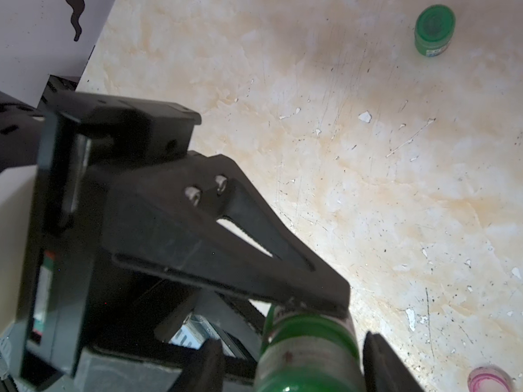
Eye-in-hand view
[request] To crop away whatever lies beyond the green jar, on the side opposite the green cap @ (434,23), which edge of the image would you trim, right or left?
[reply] left
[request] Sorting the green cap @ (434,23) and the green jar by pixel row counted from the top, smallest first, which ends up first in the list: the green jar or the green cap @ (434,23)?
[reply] the green cap
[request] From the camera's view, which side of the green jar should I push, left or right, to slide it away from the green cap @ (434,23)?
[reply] right
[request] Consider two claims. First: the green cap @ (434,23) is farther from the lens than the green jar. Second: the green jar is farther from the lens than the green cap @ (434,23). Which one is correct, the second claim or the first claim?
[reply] the first claim
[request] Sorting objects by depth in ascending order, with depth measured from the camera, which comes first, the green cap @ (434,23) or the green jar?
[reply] the green jar
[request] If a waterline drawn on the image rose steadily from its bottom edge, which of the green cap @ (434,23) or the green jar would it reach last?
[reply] the green cap
